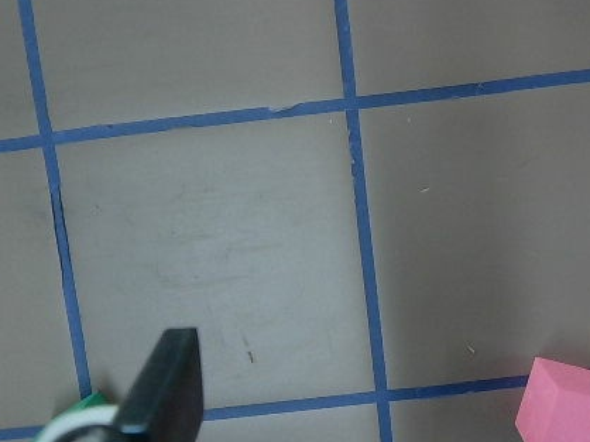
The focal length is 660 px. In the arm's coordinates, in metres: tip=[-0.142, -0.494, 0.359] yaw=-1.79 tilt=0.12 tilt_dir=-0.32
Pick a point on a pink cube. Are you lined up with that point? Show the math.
Pink cube: pixel (562, 432)
Going straight down, the gripper lands at: (370, 190)
Offset right in the picture ≈ 0.134 m
Offset up in the picture ≈ -0.169 m
Picture right, in the arm's axes = (cos(yaw), sin(yaw)) = (cos(-1.79), sin(-1.79)) = (-0.217, -0.976)
Picture up, in the arm's axes = (-sin(yaw), cos(yaw)) = (0.976, -0.217)
Move = offset right × picture right + offset up × picture up = 0.134 × (-0.217, -0.976) + (-0.169) × (0.976, -0.217) = (-0.194, -0.094) m
Target = tip + move = (-0.142, -0.494) + (-0.194, -0.094) = (-0.336, -0.588) m
Distance to move = √((-0.194)² + (-0.094)²) = 0.216 m
Lined up (within 0.02 m)? 0.216 ≥ 0.02, so no
